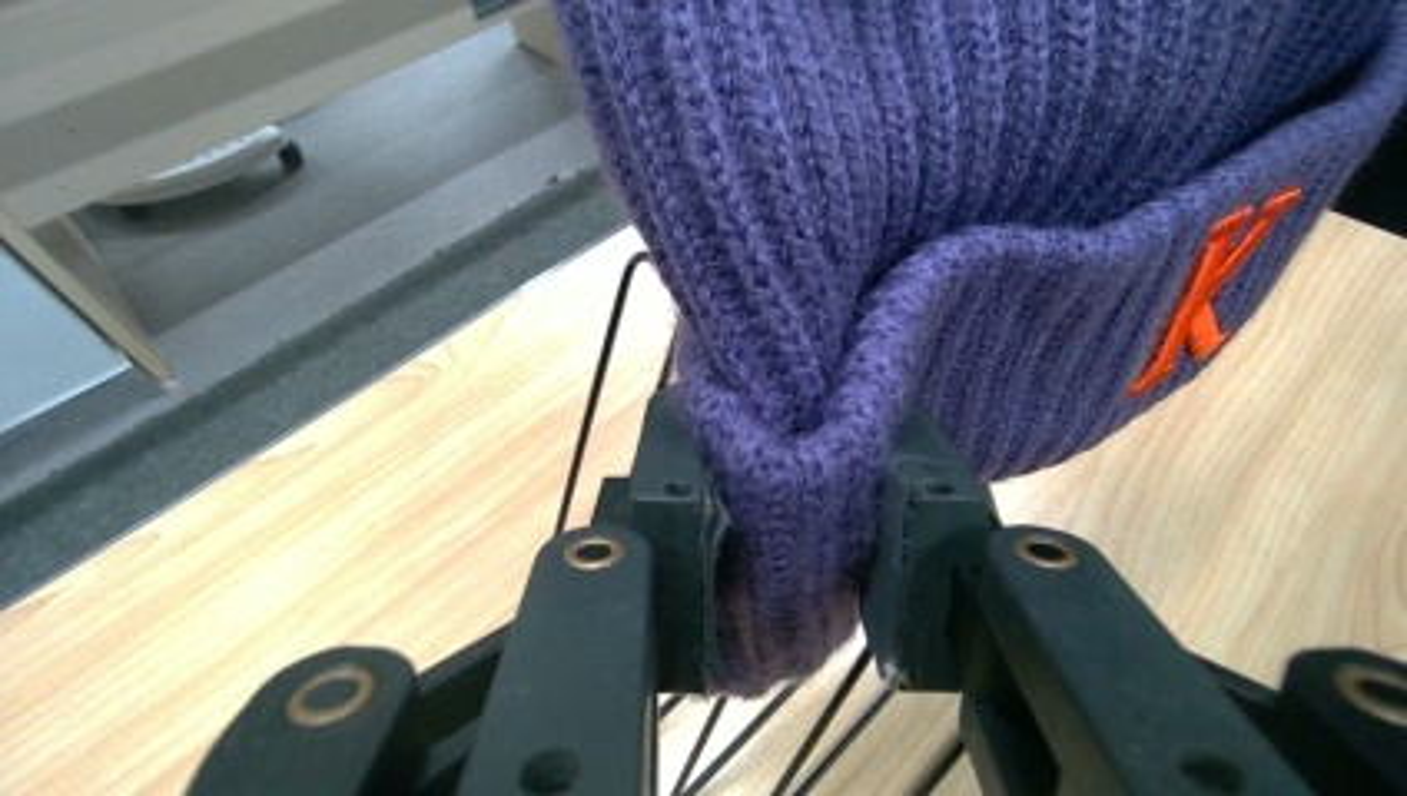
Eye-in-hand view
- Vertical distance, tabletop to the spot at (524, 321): 0.00 meters
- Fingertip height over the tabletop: 0.23 meters
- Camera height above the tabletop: 0.32 meters
